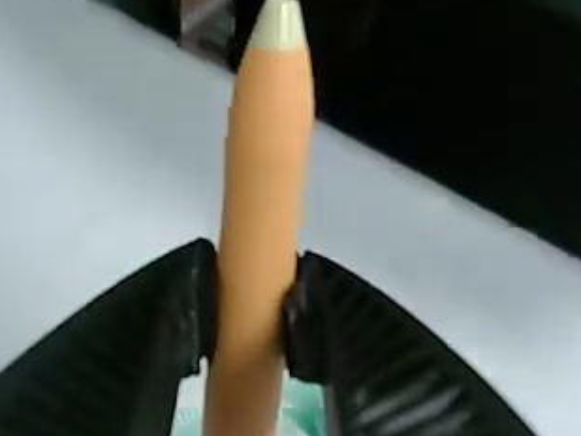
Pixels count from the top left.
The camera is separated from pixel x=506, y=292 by 20.1 inches.
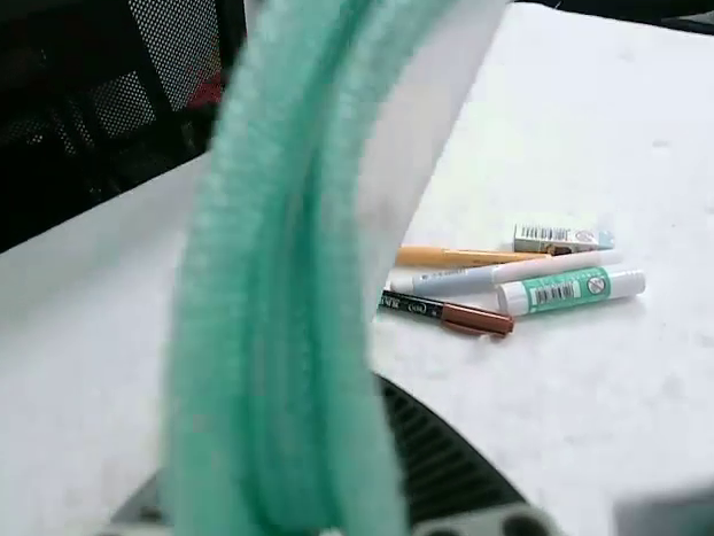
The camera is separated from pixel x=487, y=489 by 4.9 inches.
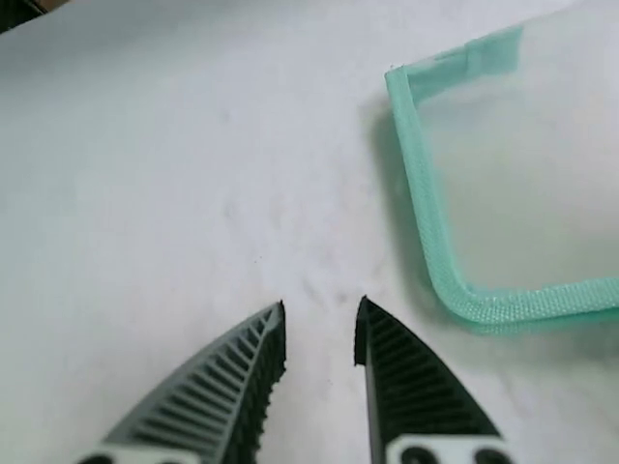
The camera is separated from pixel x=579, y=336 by 6.2 inches.
